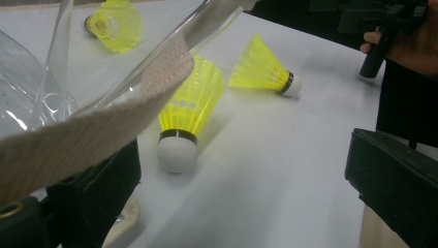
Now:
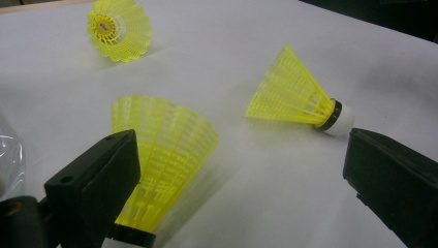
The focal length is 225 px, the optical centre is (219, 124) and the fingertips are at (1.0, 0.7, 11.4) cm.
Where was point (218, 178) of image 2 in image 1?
[221, 121]
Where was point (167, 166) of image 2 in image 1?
[202, 97]
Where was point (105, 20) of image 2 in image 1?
[99, 20]
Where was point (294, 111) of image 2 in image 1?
[263, 80]
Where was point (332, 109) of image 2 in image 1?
[287, 77]
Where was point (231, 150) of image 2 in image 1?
[225, 106]
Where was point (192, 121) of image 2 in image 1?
[213, 71]
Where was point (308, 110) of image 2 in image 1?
[272, 78]
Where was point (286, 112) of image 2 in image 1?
[257, 81]
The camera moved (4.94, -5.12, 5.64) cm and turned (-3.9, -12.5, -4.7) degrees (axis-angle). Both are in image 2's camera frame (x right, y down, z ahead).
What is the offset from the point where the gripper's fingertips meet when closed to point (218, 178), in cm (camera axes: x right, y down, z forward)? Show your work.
Match in image 1: (221, 121)
Lens distortion: small
Corrected for the turn = (221, 121) rotated by (3.9, 12.5, 4.7) degrees = (272, 108)
Shift in y = 108 - 178 = -70 px
Pixels from centre = 108 - 124 = -16 px
Depth = (focal length * move down - pixels from centre * move ahead) / shift = (225 * (-5.12) - (-16) * 5.64) / (-70) = (-1152 - (-90.24)) / (-70) = -1061.76 / (-70) = 15.2 cm
Right of the camera = (x - centre x) * depth / focal length = (218 - 219) * 15.2 / 225 = -0.1 cm
Down from the camera = (y - centre y) * depth / focal length = (178 - 124) * 15.2 / 225 = 3.6 cm
Offset = (right, down, depth) - fingertips = (-0.1, 3.6, 15.2) - (1.0, 0.7, 11.4) = (-1.1, 2.9, 3.8) cm
Is that point where the fingertips would close? no
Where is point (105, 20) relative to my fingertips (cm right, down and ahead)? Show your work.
Match in image 1: (99, 20)
Lens distortion: small
Corrected for the turn = (99, 20) rotated by (3.9, 12.5, 4.7) degrees = (162, 3)
Shift in x = 162 - 105 = 57 px
Pixels from centre = 162 - 219 = -57 px
Depth = (focal length * move right - pixels from centre * move ahead) / shift = (225 * 4.94 - (-57) * 5.64) / 57 = (1111.5 - (-321.48)) / 57 = 1432.98 / 57 = 25.1 cm
Right of the camera = (x - centre x) * depth / focal length = (105 - 219) * 25.1 / 225 = -12.7 cm
Down from the camera = (y - centre y) * depth / focal length = (20 - 124) * 25.1 / 225 = -11.6 cm
Offset = (right, down, depth) - fingertips = (-12.7, -11.6, 25.1) - (1.0, 0.7, 11.4) = (-13.7, -12.3, 13.7) cm
Is that point where the fingertips would close? no
